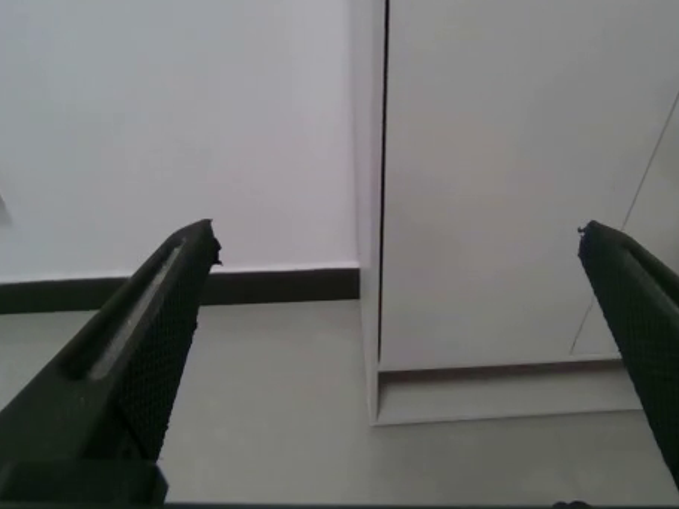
camera range to the point at <624, 411>:
24 inches
camera range to the point at <356, 438>:
24 inches
camera range to the point at <246, 273>:
29 inches
camera range to the point at <429, 325>:
19 inches
camera range to the point at <189, 24>:
21 inches
